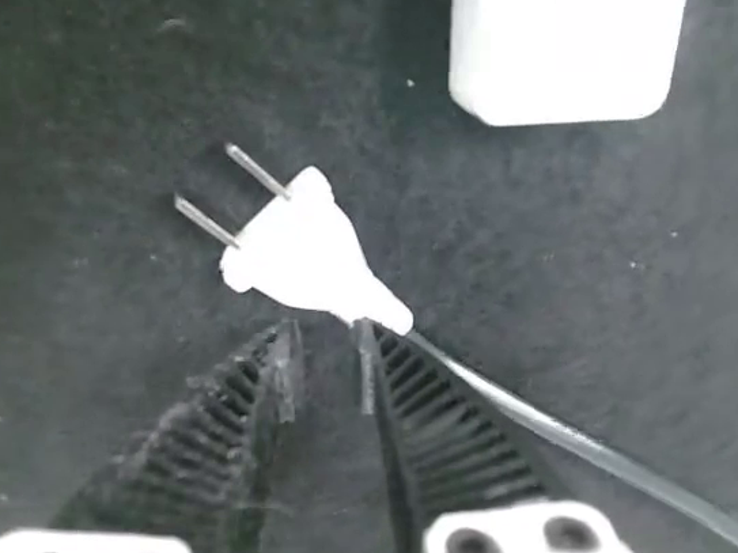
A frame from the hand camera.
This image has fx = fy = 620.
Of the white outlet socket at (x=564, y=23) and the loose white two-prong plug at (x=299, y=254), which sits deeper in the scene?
The loose white two-prong plug.
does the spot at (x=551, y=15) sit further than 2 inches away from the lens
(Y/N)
Y.
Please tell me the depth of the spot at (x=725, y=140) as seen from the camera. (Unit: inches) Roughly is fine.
About 5 inches.
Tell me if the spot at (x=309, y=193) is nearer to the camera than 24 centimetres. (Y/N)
Y.
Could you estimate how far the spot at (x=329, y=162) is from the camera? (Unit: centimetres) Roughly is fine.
About 11 centimetres.
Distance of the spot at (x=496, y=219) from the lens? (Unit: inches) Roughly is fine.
About 5 inches.
